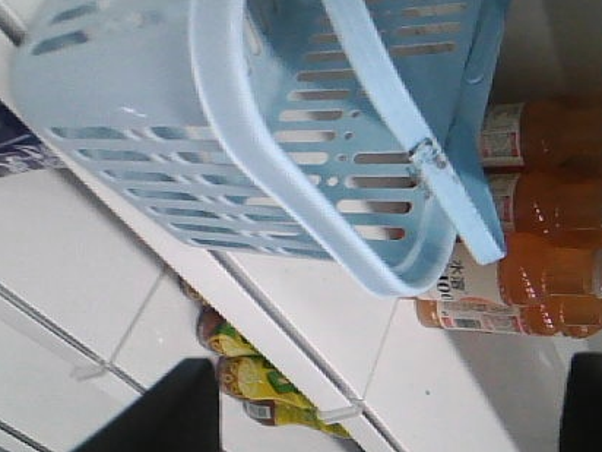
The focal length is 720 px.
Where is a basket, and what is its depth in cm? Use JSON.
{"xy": [269, 70], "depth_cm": 48.5}
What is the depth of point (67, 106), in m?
0.299
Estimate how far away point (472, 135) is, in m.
0.416
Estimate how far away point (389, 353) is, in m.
0.698
